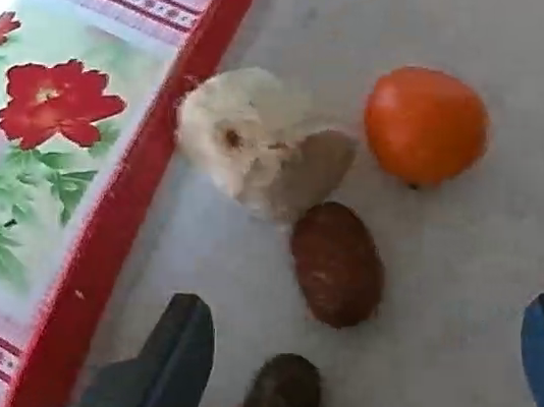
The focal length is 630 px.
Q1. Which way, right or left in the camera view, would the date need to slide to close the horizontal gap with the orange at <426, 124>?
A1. right

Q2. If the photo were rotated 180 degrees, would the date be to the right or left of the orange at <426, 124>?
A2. right

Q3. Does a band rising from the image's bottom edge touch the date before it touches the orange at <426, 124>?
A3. yes

